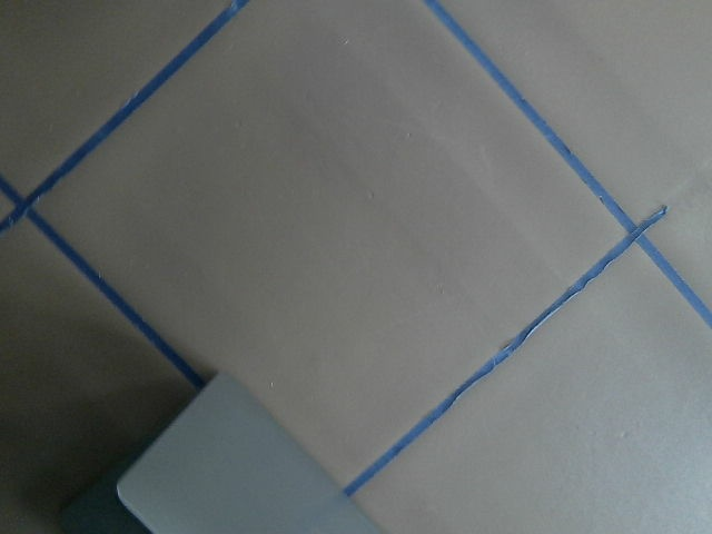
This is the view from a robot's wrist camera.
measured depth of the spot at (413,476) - 19.1in
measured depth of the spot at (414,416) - 18.9in
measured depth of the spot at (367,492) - 19.1in
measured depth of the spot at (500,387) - 18.9in
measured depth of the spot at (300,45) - 18.2in
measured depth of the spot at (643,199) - 18.6in
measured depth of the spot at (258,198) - 18.5in
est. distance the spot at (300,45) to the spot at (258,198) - 5.6in
